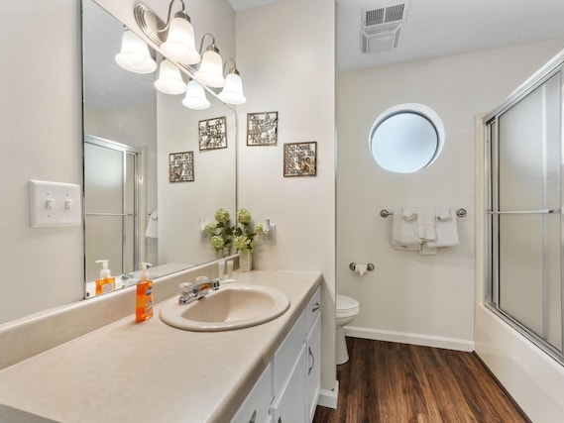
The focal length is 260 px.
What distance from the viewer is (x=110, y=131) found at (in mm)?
914

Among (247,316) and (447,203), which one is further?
(447,203)

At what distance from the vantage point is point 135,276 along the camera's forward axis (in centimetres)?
99

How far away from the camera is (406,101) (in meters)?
2.20

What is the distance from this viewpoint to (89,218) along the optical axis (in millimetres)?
837

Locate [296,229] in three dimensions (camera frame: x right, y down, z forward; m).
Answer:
(0.09, 0.11, 1.53)

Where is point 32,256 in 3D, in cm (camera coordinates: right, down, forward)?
(-65, 12, 70)

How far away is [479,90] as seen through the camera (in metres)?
2.02

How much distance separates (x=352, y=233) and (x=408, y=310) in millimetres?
819

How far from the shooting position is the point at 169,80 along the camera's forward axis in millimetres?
1160

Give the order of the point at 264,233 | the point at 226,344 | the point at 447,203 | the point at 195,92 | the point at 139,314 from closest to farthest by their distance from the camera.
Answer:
the point at 226,344
the point at 139,314
the point at 195,92
the point at 264,233
the point at 447,203

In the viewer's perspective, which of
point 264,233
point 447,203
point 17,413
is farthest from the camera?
point 447,203

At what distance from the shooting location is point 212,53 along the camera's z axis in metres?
1.25

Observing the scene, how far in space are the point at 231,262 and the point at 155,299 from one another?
0.43m

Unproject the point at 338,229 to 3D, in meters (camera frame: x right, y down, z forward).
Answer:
(0.53, 0.17, 2.37)

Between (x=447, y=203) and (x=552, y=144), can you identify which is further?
(x=447, y=203)

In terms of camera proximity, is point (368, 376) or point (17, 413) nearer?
point (17, 413)

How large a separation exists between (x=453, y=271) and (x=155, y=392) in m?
2.31

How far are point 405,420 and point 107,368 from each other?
154 cm

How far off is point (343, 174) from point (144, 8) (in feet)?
5.88

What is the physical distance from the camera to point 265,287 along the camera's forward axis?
45.8 inches

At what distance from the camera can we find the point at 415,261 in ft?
7.09

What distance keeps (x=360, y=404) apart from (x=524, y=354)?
0.99 metres
